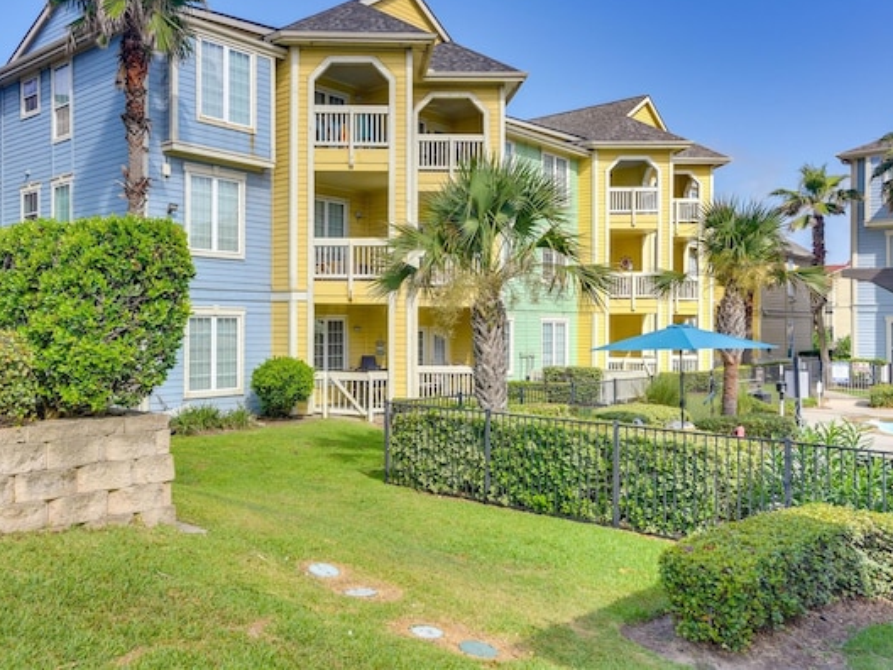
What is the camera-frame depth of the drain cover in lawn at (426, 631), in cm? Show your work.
Edges: (409, 629), (443, 634)
Actual span parallel to the image plane ≈ 24.9 cm
Apparent span = √((443 - 409)² + (634 - 629)²) = 34 px
Focal length ≈ 690 px
Depth = focal length · actual span / apparent span = 690 · 24.9 / 34 = 505.3 cm
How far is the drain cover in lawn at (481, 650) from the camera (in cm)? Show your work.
Edges: (459, 645), (497, 653)
Actual span parallel to the image plane ≈ 27.5 cm
Apparent span = √((497 - 459)² + (653 - 645)²) = 39 px
Depth = focal length · actual span / apparent span = 690 · 27.5 / 39 = 486.5 cm
